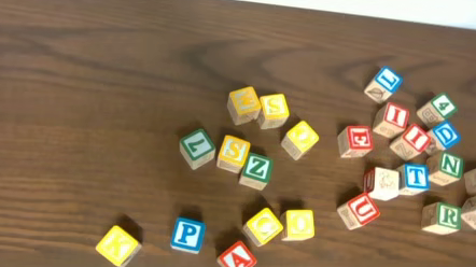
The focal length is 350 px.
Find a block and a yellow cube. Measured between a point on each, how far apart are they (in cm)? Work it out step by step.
Block: at (117, 247), depth ≈ 34.4 cm
Yellow cube: at (264, 226), depth ≈ 37.2 cm
Gap in the image plane ≈ 14.7 cm
Depth gap = 37.2 - 34.4 = 2.8 cm
Total distance = sqrt(gap in the image plane^2 + depth gap^2) = sqrt(14.7^2 + 2.8^2) = 15.0 cm
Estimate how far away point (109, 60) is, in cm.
43.2
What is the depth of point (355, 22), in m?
0.507
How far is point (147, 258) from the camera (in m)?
0.374
